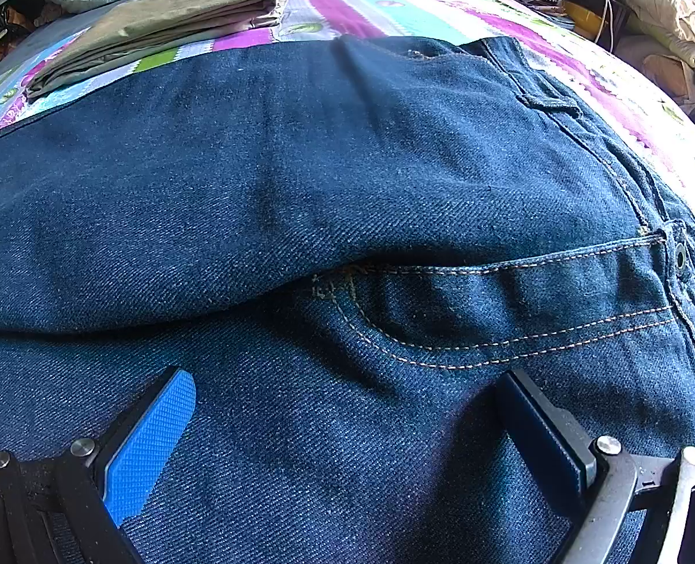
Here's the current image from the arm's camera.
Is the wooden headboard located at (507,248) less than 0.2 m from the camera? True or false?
No wooden headboard in view, so I can't say.
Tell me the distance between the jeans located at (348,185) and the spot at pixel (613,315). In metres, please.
~0.115 m
